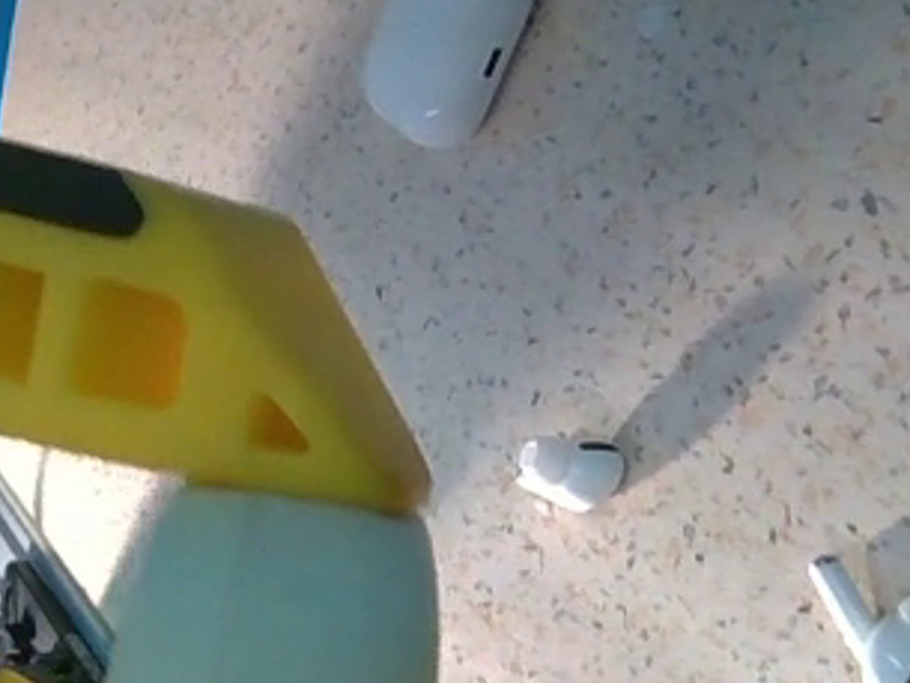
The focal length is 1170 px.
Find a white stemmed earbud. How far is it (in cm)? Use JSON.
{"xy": [577, 475], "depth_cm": 26.6}
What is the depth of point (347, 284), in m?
0.368
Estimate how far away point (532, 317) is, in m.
0.299
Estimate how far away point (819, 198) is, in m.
0.232
